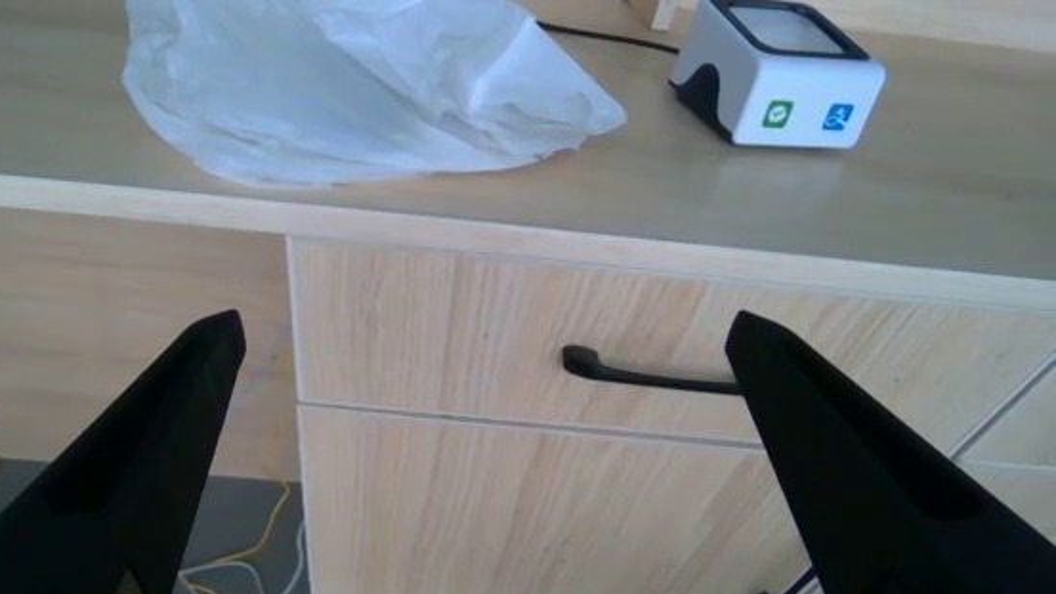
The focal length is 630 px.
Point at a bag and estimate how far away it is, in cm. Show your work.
Position in the image: (350, 86)
Endpoints: (128, 93), (608, 93)
Size in the image = 608 - 128 = 480 px
True size ~ 23.0 cm
Depth = focal length * true size / size in the image = 630 * 23.0 / 480 = 30.2 cm
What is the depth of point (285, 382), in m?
1.082
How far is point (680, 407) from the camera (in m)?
0.390
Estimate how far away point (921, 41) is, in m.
0.700
